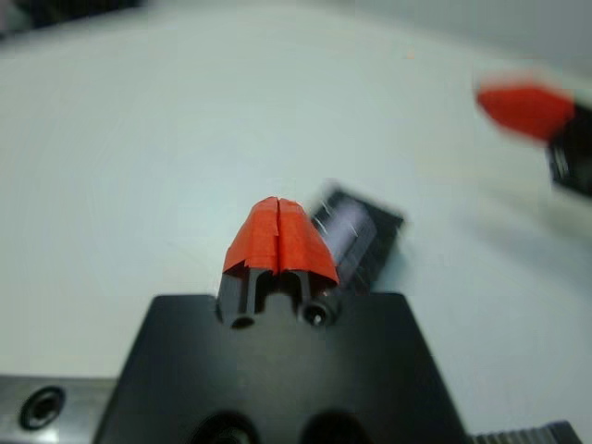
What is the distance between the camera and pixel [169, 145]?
204 millimeters

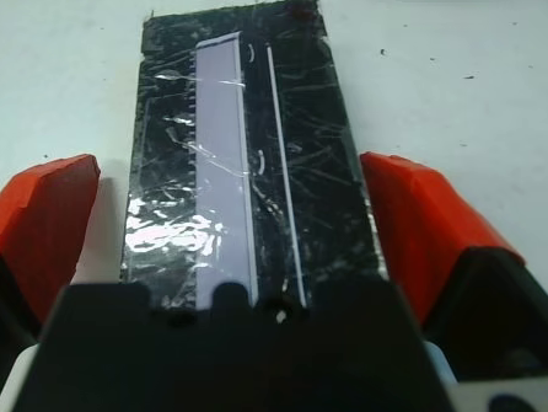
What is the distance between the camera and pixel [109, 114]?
142 millimeters

